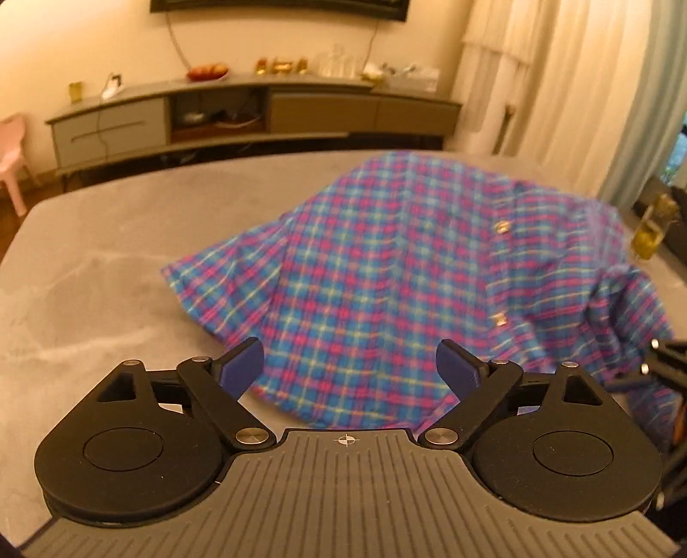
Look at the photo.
**The long low sideboard @ (x=257, y=111) and the grey desk @ (x=107, y=257): which one is nearer to the camera?**
That would be the grey desk.

**does the spot at pixel (x=506, y=37) exceed 3 meters in distance from the camera**
No

**Depth estimate for the spot at pixel (x=423, y=136), please.**
About 1.79 meters.

**depth of the spot at pixel (x=142, y=301)**
0.28 meters from the camera.

**Estimate depth: the spot at pixel (x=307, y=74).**
Looks like 1.55 meters.

**Which lies at a shorter distance from the camera: the spot at pixel (x=208, y=36) or the spot at pixel (x=380, y=74)?**
The nearer one is the spot at pixel (x=208, y=36).

**Taking depth into account, what's the distance between the long low sideboard @ (x=257, y=111) and the grey desk @ (x=107, y=257)?**
~1.49 meters

